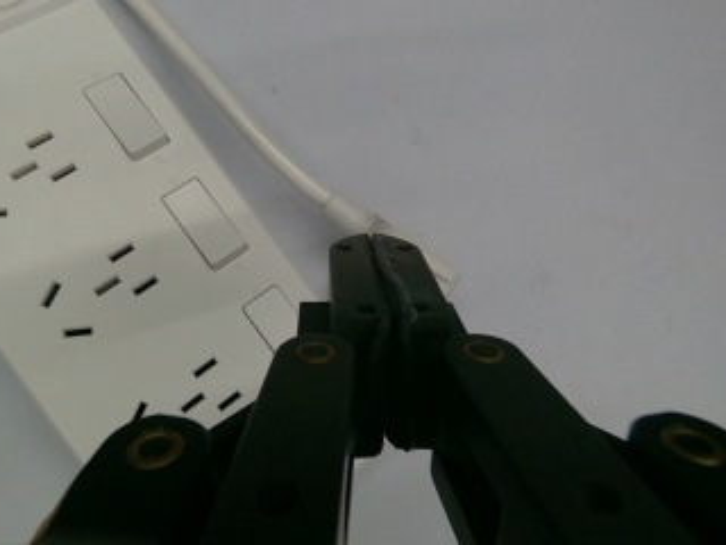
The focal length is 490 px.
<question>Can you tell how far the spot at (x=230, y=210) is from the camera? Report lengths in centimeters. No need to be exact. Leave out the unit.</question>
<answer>16</answer>
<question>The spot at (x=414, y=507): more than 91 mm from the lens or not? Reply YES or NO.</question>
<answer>YES.</answer>
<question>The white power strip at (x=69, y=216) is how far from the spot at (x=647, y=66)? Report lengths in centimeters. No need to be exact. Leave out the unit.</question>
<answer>28</answer>
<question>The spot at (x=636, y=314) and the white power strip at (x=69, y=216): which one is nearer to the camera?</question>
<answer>white power strip at (x=69, y=216)</answer>
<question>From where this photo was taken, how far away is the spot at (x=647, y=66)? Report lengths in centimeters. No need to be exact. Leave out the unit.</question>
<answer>27</answer>
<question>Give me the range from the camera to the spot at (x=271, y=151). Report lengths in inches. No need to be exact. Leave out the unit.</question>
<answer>7</answer>
